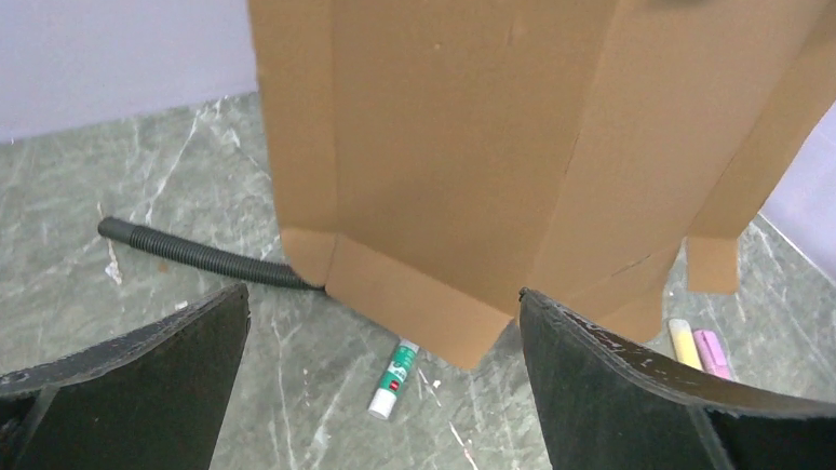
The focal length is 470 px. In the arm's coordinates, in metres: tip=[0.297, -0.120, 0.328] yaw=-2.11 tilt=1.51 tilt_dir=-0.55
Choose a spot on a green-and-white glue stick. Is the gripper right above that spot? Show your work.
Green-and-white glue stick: pixel (388, 401)
Going straight down, the gripper lands at: (323, 468)
Offset right in the picture: about 0.052 m
Offset up in the picture: about 0.057 m
Picture right, in the arm's axes = (cos(yaw), sin(yaw)) = (cos(-2.11), sin(-2.11)) = (-0.513, -0.858)
Picture up, in the arm's axes = (-sin(yaw), cos(yaw)) = (0.858, -0.513)
Move = offset right * picture right + offset up * picture up = 0.052 * (-0.513, -0.858) + 0.057 * (0.858, -0.513) = (0.022, -0.074) m
New position = tip + move = (0.297, -0.120) + (0.022, -0.074) = (0.319, -0.194) m
Length of the move = sqrt(0.022^2 + (-0.074)^2) = 0.077 m
Lined up (within 0.02 m)? 0.077 >= 0.02, so no
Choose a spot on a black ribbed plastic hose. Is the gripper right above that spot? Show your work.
Black ribbed plastic hose: pixel (245, 268)
Going straight down, the gripper lands at: (323, 468)
Offset right in the picture: about -0.098 m
Offset up in the picture: about 0.177 m
Picture right, in the arm's axes = (cos(yaw), sin(yaw)) = (cos(-2.11), sin(-2.11)) = (-0.513, -0.858)
Picture up, in the arm's axes = (-sin(yaw), cos(yaw)) = (0.858, -0.513)
Move = offset right * picture right + offset up * picture up = -0.098 * (-0.513, -0.858) + 0.177 * (0.858, -0.513) = (0.202, -0.007) m
New position = tip + move = (0.297, -0.120) + (0.202, -0.007) = (0.499, -0.127) m
Length of the move = sqrt(0.202^2 + (-0.007)^2) = 0.202 m
Lined up (within 0.02 m)? 0.202 >= 0.02, so no
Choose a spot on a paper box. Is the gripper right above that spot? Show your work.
Paper box: pixel (512, 119)
Going straight down, the gripper lands at: (323, 468)
Offset right in the picture: about 0.083 m
Offset up in the picture: about 0.158 m
Picture right, in the arm's axes = (cos(yaw), sin(yaw)) = (cos(-2.11), sin(-2.11)) = (-0.513, -0.858)
Picture up, in the arm's axes = (-sin(yaw), cos(yaw)) = (0.858, -0.513)
Move = offset right * picture right + offset up * picture up = 0.083 * (-0.513, -0.858) + 0.158 * (0.858, -0.513) = (0.093, -0.152) m
New position = tip + move = (0.297, -0.120) + (0.093, -0.152) = (0.390, -0.272) m
Length of the move = sqrt(0.093^2 + (-0.152)^2) = 0.178 m
Lined up (within 0.02 m)? 0.178 >= 0.02, so no
